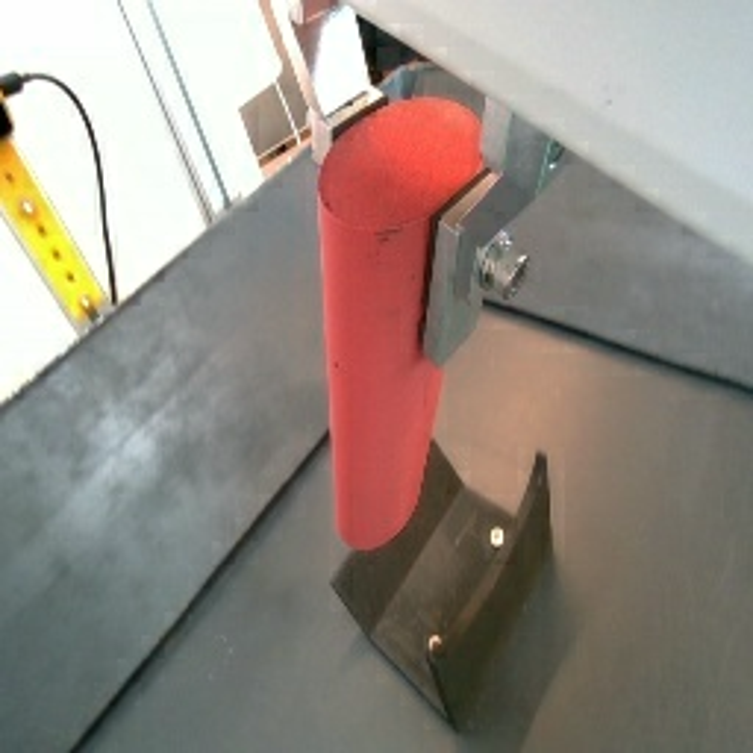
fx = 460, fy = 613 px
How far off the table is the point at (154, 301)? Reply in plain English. The point at (154, 301) is 14 cm above the table.
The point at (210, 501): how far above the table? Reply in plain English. The point at (210, 501) is 4 cm above the table.
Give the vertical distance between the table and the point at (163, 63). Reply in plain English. Measured up from the table, the point at (163, 63) is at 26 cm.
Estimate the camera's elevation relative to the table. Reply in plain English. The camera is 31 cm above the table.
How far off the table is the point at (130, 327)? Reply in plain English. Measured up from the table, the point at (130, 327) is at 14 cm.
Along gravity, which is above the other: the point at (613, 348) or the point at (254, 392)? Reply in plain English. Of the point at (613, 348) and the point at (254, 392), the point at (254, 392) is higher.
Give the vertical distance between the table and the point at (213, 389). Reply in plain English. Relative to the table, the height of the point at (213, 389) is 8 cm.
